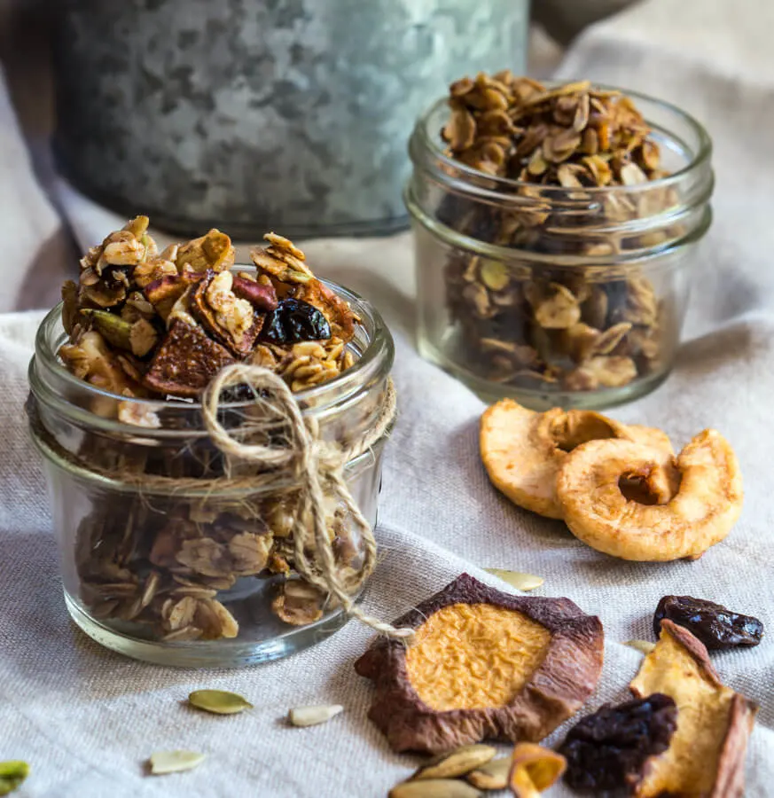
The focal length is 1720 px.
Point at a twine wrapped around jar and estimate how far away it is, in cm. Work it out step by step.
Pixel: (279, 470)
Edges: (29, 398), (412, 632)
Span in the image = sqrt((412 - 29)**2 + (632 - 398)**2) = 449 px
Real span ~ 8.4 cm
Distance from the camera = focal length * real span / span in the image = 1720 * 8.4 / 449 = 32.2 cm
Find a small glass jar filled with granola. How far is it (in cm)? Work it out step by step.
Pixel: (212, 448)
Edges: (194, 242), (226, 664)
Span in the image = sqrt((226 - 194)**2 + (664 - 242)**2) = 423 px
Real span ~ 8.2 cm
Distance from the camera = focal length * real span / span in the image = 1720 * 8.2 / 423 = 33.3 cm
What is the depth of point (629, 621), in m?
0.366
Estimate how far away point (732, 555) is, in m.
0.385
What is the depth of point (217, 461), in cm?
32.2
